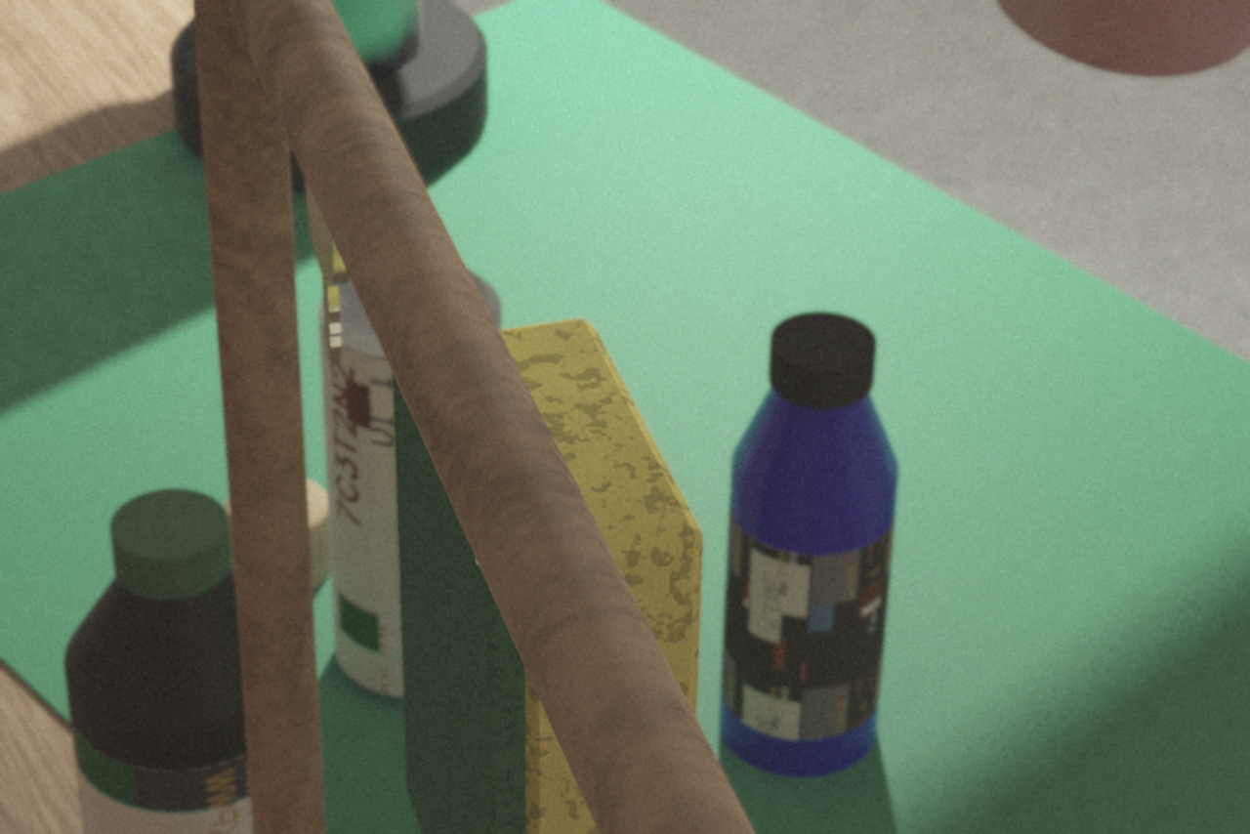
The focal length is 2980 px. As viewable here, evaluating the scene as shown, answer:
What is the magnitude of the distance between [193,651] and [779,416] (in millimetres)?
182

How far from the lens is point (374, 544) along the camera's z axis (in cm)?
88.3

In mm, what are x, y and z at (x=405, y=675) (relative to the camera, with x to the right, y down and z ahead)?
(-38, 45, 517)

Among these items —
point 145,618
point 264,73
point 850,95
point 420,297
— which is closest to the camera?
point 420,297

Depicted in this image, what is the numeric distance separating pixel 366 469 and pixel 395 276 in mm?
428

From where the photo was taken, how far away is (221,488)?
1.009 m

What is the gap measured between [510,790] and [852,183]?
747 mm

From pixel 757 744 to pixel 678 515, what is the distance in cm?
45.9

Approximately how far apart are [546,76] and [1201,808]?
1.604ft

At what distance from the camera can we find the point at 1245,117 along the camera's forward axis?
2.636m

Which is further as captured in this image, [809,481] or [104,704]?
[809,481]

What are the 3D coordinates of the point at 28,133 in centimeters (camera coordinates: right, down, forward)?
(-24.1, -11.5, 120.6)

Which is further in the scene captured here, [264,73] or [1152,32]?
[1152,32]

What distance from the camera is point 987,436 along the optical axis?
3.418ft

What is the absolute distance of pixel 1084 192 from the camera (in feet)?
8.283

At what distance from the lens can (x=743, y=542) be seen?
0.858 metres

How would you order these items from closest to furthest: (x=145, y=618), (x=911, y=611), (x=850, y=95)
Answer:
(x=145, y=618), (x=911, y=611), (x=850, y=95)

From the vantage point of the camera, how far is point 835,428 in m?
0.833

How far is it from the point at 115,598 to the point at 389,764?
0.508 feet

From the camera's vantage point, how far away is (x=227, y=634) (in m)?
0.765

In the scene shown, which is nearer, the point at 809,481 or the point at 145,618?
the point at 145,618

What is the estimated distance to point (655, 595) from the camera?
44.4cm

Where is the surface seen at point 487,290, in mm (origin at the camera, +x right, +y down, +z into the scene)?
(-40, -37, 866)
